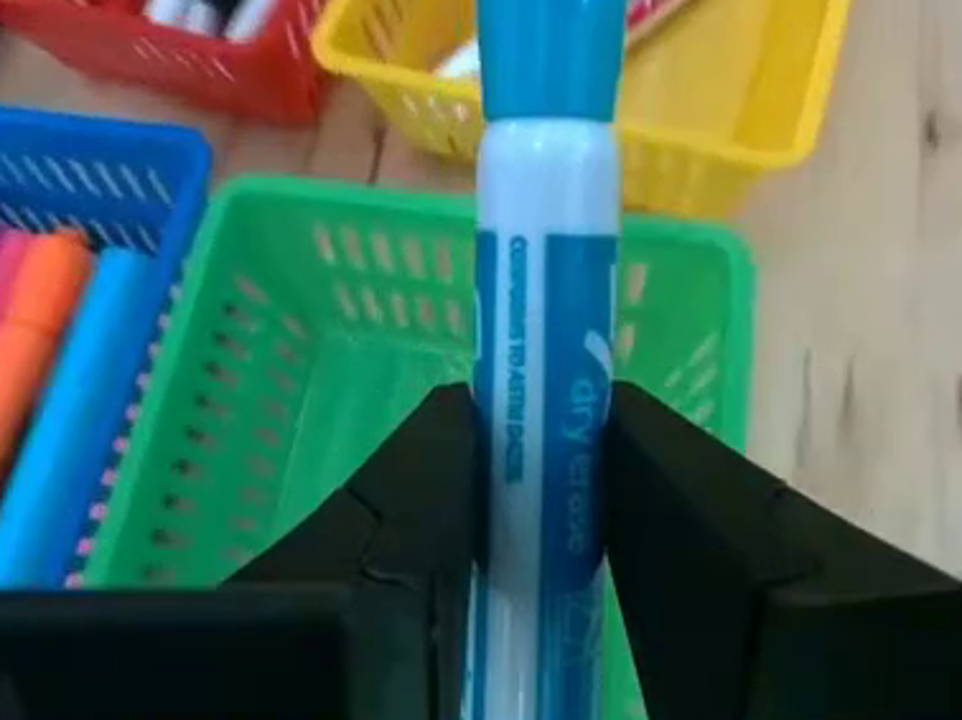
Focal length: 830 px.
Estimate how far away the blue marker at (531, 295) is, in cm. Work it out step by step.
True size ≈ 1.5 cm
Opposite edges: (476, 295), (615, 297)
Size in pixels = √((615 − 476)² + (297 − 295)²) = 139 px
Depth = focal length × true size ÷ size in pixels = 830 × 1.5 ÷ 139 = 9.0 cm
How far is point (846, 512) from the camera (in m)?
0.190
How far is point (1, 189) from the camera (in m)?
0.215
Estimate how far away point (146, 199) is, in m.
0.204
